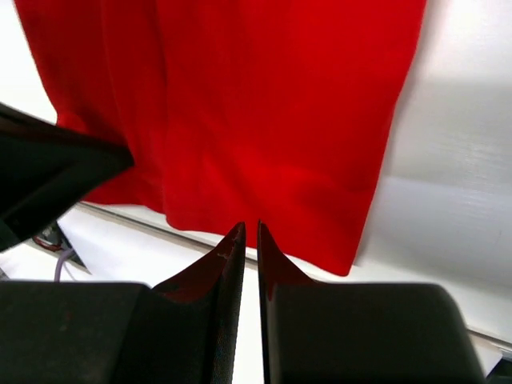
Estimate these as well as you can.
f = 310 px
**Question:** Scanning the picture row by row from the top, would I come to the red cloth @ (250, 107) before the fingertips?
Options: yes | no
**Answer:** yes

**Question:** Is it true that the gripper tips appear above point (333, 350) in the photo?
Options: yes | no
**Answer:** yes

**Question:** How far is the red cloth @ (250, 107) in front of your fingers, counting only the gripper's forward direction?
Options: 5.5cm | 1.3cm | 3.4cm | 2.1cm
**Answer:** 5.5cm

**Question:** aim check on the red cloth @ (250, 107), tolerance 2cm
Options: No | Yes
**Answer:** No

